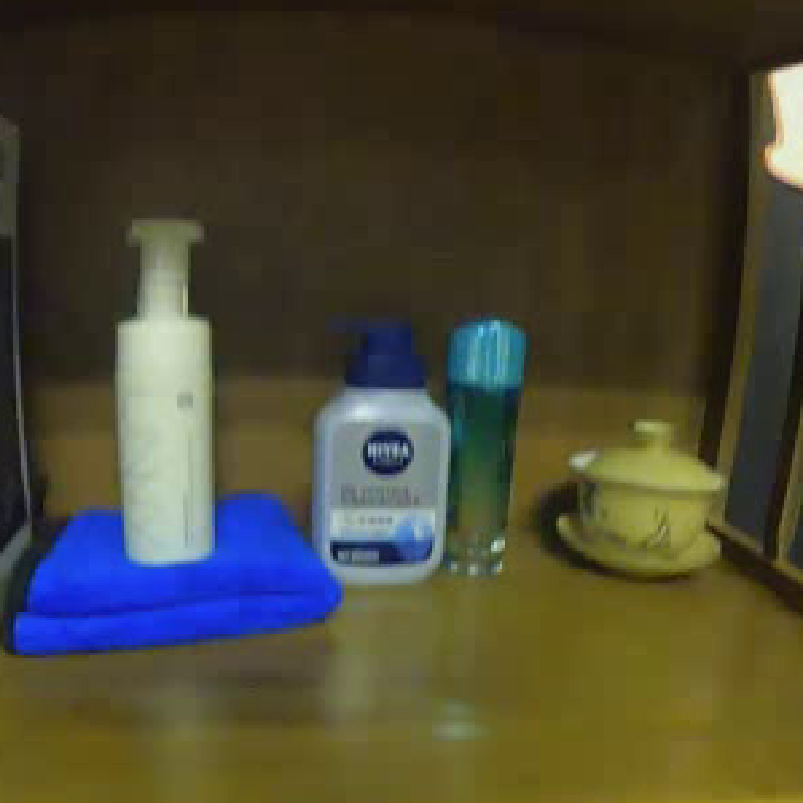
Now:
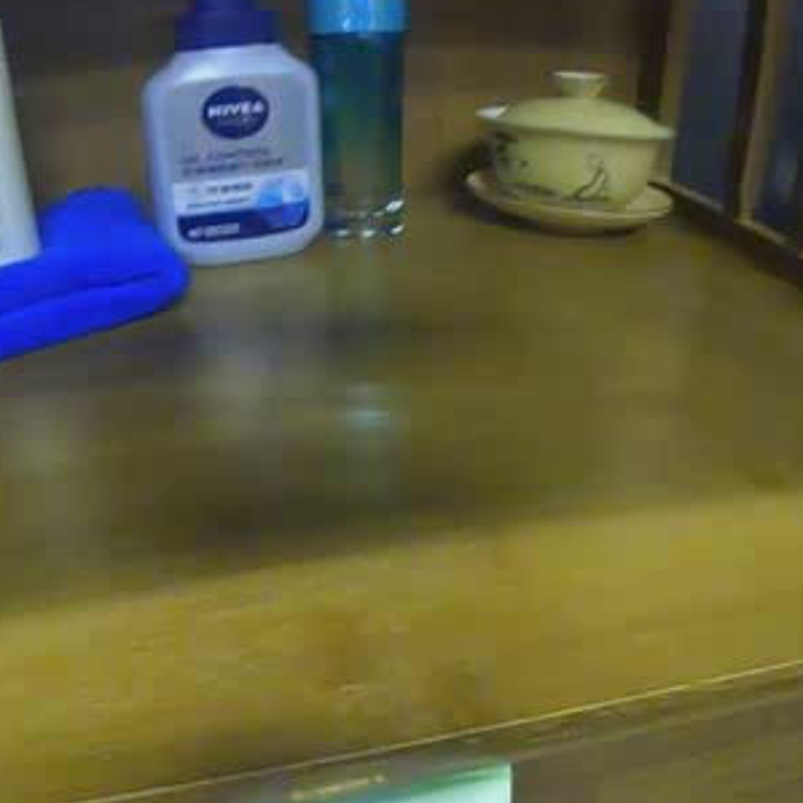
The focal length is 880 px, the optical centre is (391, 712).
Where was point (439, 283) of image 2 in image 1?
[528, 618]
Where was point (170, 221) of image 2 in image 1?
[325, 543]
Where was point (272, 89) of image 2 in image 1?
[417, 435]
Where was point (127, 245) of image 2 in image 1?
[291, 559]
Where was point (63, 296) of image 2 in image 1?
[239, 597]
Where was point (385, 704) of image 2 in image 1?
out of view
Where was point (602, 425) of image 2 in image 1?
[647, 742]
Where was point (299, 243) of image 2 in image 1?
[422, 573]
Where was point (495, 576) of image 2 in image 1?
out of view
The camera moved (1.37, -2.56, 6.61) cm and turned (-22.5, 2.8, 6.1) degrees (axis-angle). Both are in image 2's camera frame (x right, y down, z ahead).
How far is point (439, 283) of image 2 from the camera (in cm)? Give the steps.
Match in image 1: (528, 618)
Lens distortion: too large to triangulate
Depth by eye ~ 27.4 cm
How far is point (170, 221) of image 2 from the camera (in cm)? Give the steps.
Match in image 1: (325, 543)
Lens distortion: too large to triangulate
Depth by eye ~ 26.1 cm
